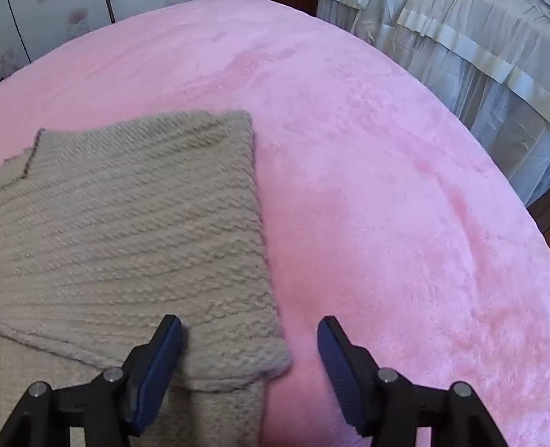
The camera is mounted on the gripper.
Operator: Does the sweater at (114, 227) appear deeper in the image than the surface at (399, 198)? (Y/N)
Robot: N
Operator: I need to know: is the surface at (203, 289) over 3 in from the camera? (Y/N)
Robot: Y
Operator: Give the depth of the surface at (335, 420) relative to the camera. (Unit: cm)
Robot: 9.7 cm
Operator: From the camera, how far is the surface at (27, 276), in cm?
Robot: 12.3 cm
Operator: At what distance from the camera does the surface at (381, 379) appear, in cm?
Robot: 7.1 cm
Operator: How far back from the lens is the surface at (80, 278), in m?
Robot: 0.124 m
